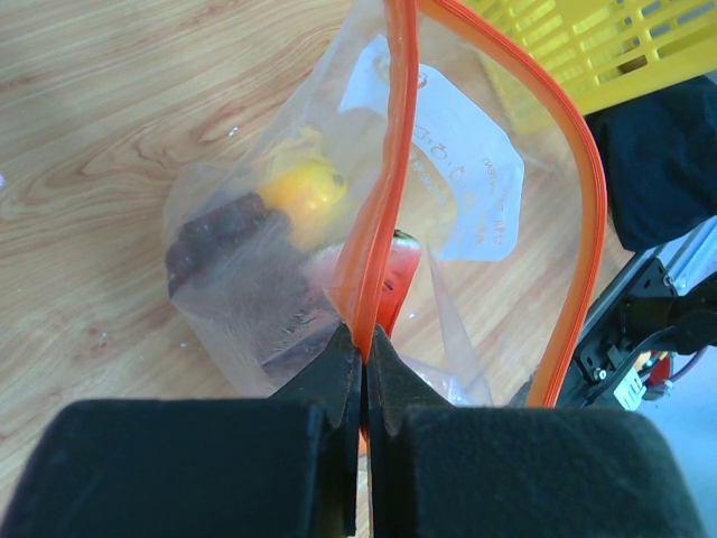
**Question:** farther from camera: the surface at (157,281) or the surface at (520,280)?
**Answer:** The surface at (520,280)

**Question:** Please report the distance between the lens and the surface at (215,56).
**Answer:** 345 millimetres

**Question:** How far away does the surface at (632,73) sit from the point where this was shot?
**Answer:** 336 millimetres

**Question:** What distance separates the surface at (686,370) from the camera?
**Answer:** 537 millimetres

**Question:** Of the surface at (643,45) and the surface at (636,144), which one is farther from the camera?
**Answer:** The surface at (636,144)

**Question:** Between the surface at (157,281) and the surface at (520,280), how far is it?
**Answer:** 346 millimetres

